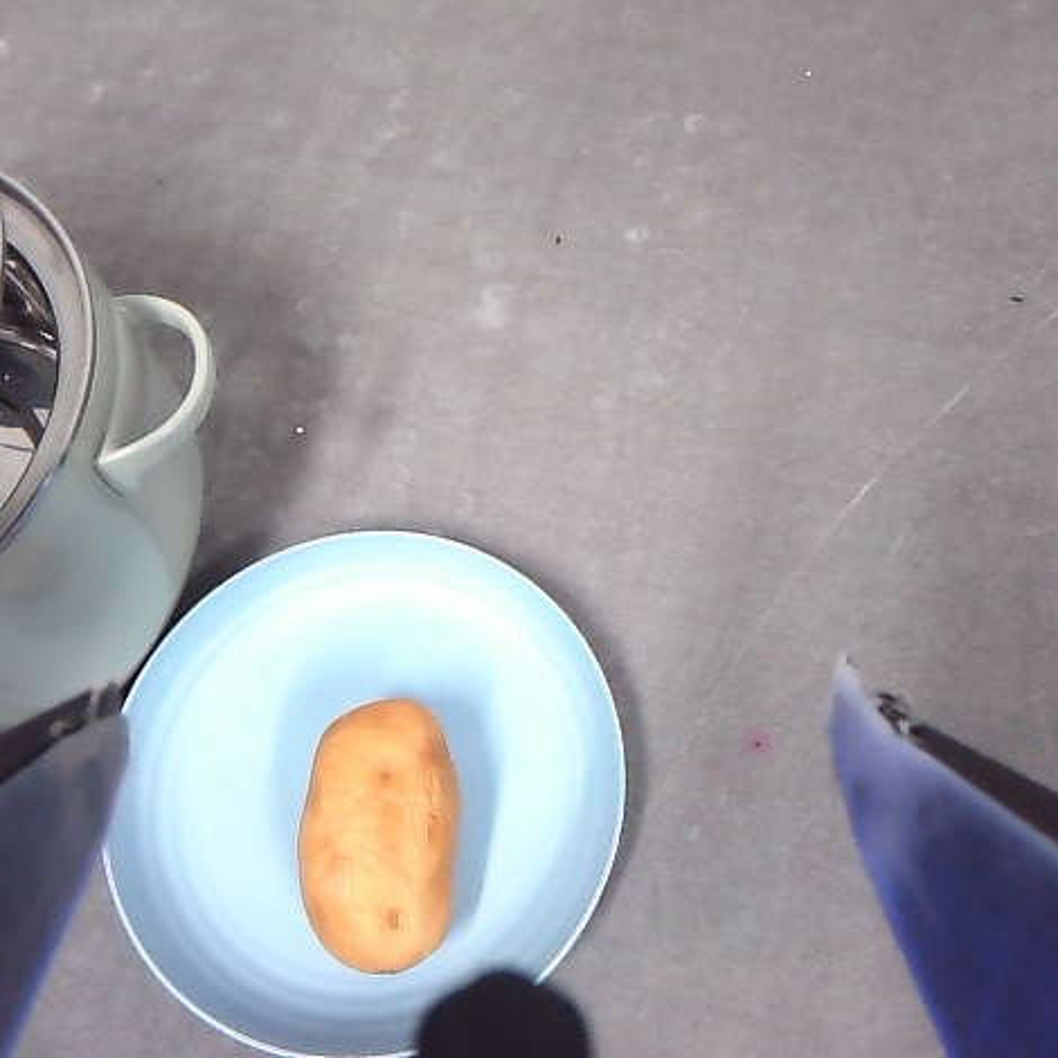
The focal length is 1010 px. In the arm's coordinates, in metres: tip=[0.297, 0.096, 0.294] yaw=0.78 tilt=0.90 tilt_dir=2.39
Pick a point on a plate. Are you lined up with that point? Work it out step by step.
Plate: pixel (232, 788)
Going straight down, the gripper lands at: (511, 967)
Error right in the picture ≈ -0.113 m
Error up in the picture ≈ 0.065 m
Picture right, in the arm's axes = (cos(yaw), sin(yaw)) = (cos(0.78), sin(0.78)) = (0.711, 0.703)
Picture up, in the arm's axes = (-sin(yaw), cos(yaw)) = (-0.703, 0.711)
Move = error right × picture right + error up × picture up = -0.113 × (0.711, 0.703) + 0.065 × (-0.703, 0.711) = (-0.126, -0.033) m
New position = tip + move = (0.297, 0.096) + (-0.126, -0.033) = (0.171, 0.063) m
Distance to move = √((-0.126)² + (-0.033)²) = 0.130 m
Lined up (within 0.02 m)? 0.130 ≥ 0.02, so no
